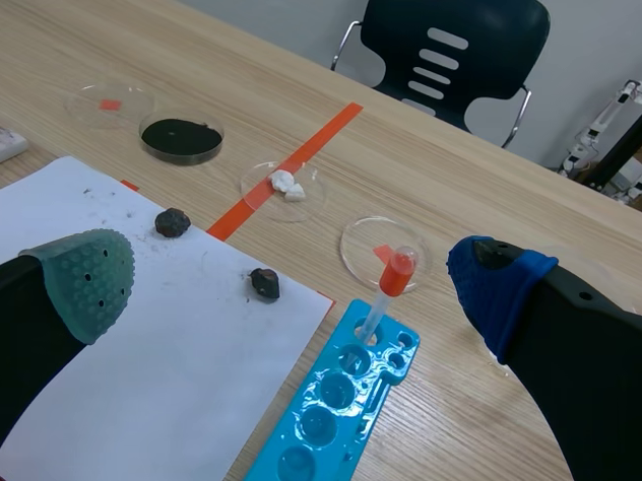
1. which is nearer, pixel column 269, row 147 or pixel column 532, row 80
It looks like pixel column 269, row 147 is nearer.
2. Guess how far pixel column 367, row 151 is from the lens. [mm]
Pixel column 367, row 151 sits about 499 millimeters away.
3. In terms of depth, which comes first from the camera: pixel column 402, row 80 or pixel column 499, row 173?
The closer one is pixel column 499, row 173.
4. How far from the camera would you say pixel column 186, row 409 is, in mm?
Estimated at 265 millimeters.
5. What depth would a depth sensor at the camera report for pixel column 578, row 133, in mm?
Somewhere near 1672 millimeters.
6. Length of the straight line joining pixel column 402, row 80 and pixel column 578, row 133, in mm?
Roughly 1004 millimeters.
